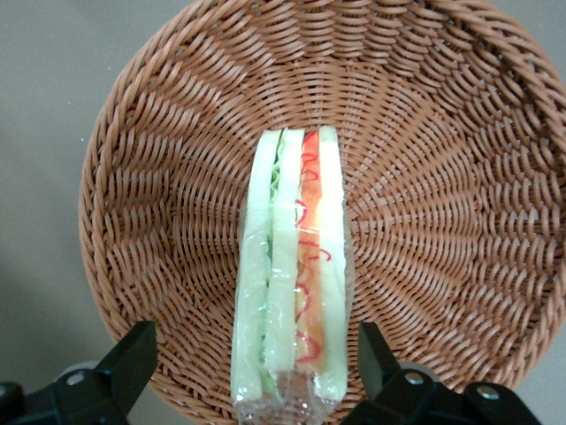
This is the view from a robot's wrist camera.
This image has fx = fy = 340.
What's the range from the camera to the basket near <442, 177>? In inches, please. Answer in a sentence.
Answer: The basket near <442, 177> sits about 9.0 inches away.
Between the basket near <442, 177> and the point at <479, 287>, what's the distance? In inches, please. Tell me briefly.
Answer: About 3.2 inches apart.
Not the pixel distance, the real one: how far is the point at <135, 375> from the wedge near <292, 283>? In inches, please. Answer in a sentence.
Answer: It comes to 2.8 inches.
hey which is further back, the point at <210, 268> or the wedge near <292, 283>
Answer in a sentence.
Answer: My answer is the point at <210, 268>.
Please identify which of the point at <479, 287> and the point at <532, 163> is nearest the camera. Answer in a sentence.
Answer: It looks like the point at <532, 163> is nearer.
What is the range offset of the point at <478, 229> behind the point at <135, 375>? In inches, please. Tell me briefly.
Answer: by 4.3 inches
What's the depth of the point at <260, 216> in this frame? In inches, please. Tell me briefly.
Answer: Depth: 6.9 inches.
